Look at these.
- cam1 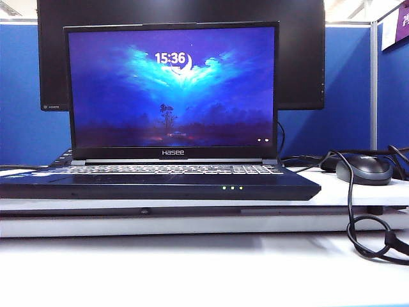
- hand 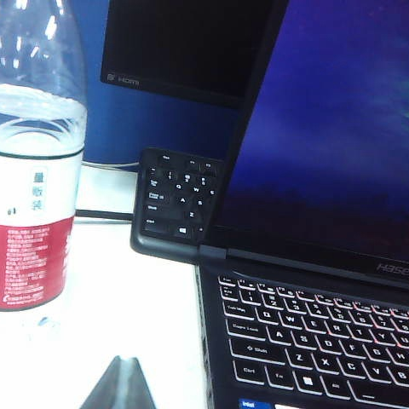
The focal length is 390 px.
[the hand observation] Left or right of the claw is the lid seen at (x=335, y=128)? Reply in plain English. I'm going with right.
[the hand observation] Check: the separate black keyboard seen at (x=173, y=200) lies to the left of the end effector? no
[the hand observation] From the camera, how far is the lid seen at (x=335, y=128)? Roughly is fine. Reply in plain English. 28 cm or so.
